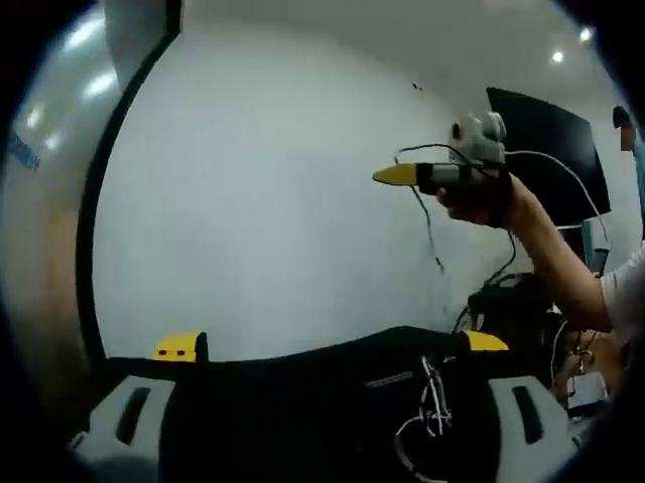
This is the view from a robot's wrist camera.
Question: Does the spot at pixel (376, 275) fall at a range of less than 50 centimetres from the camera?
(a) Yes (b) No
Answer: (b)

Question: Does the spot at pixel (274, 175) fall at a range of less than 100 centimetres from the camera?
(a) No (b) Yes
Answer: (b)

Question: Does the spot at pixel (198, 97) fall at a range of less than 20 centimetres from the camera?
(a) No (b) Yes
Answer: (a)

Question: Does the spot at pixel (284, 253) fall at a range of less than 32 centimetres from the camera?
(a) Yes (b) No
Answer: (b)

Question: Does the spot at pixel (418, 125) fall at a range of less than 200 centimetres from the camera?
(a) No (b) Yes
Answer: (b)

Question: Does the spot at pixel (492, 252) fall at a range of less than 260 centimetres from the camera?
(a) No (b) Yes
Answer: (b)

